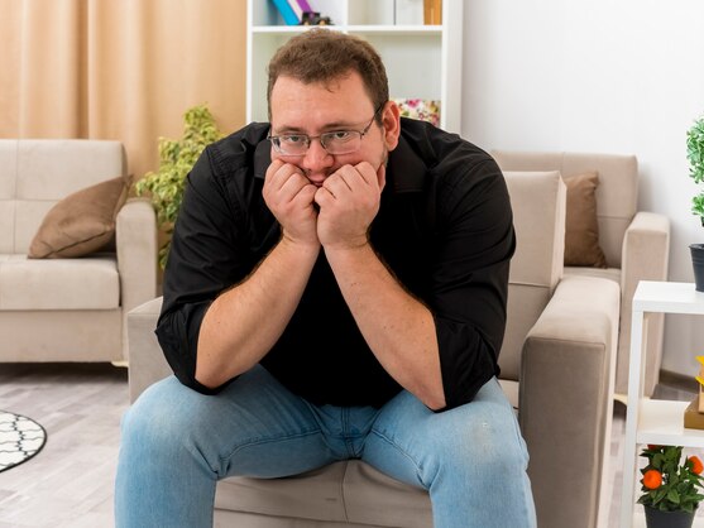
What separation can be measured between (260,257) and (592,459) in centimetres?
66

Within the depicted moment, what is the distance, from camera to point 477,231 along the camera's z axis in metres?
1.80

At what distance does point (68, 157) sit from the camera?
13.9 ft

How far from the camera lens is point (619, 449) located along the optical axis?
123 inches

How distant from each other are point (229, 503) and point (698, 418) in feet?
3.23

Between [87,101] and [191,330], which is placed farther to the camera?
[87,101]

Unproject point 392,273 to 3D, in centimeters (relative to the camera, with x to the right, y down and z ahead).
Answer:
(6, 2, 175)

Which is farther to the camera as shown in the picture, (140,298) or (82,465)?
(140,298)

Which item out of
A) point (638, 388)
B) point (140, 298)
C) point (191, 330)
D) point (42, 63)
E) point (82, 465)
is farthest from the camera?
point (42, 63)

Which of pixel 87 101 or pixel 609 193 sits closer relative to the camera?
pixel 609 193

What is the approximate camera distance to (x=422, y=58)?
14.5ft

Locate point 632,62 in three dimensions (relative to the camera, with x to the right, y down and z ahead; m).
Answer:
(1.03, -0.74, 4.03)

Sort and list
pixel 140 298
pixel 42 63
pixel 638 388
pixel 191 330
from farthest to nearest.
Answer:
pixel 42 63 → pixel 140 298 → pixel 638 388 → pixel 191 330

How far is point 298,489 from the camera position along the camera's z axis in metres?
1.82

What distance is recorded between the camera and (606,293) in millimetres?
2287

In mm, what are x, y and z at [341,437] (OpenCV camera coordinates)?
(-17, 290, 1828)

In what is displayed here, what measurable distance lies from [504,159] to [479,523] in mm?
2621

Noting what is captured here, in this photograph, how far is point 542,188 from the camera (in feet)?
7.73

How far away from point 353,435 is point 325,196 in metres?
0.42

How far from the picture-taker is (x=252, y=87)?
167 inches

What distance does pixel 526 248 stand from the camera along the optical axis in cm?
236

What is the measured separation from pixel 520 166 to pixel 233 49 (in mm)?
1337

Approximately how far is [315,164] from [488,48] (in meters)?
2.87
